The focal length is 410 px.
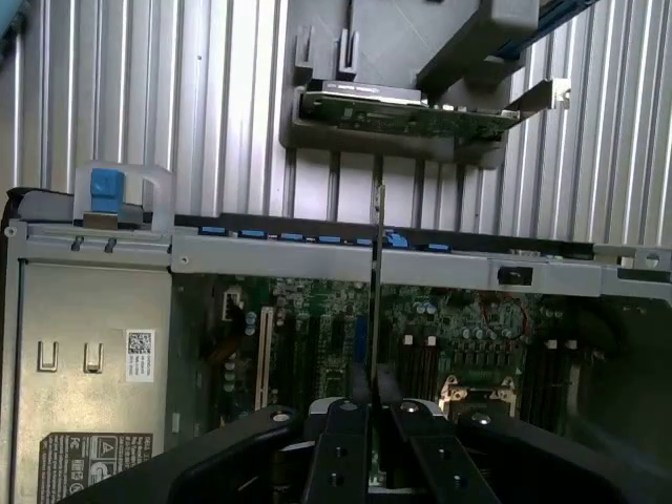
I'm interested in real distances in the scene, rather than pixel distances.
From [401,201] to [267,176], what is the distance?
0.123m

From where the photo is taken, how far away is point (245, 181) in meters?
0.357

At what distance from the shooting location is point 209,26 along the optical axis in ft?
1.135

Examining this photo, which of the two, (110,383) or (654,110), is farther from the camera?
(654,110)

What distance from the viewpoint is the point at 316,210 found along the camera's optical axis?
0.369 metres

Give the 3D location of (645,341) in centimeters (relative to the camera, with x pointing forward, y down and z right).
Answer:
(31.7, 6.6, 24.1)

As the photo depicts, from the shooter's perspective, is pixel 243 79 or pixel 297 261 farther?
pixel 243 79

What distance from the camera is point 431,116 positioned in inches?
11.93

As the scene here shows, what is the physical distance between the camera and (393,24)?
0.361 m

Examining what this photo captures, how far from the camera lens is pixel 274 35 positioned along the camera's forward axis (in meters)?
0.354

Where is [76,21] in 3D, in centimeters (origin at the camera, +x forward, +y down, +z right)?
(33.2, -19.1, -21.0)

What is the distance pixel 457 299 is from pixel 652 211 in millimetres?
234

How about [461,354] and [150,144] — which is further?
[461,354]

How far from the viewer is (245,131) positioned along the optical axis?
1.164ft

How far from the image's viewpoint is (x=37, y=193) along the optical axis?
0.195 meters

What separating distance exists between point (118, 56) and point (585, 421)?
518mm

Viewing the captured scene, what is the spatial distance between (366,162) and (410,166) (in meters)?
0.041

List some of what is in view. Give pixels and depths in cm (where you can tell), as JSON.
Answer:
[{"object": "ram", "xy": [376, 273]}, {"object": "wider green expansion card", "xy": [408, 114], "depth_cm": 30.3}]
